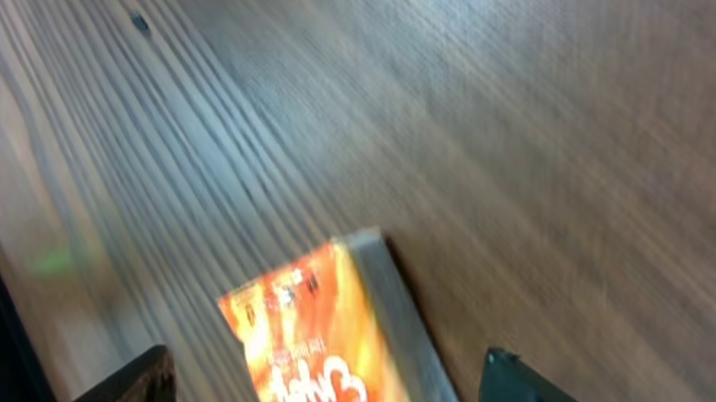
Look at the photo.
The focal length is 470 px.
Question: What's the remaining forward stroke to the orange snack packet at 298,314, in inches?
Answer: 1.1

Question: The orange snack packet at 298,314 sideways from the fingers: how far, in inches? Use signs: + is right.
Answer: -0.3

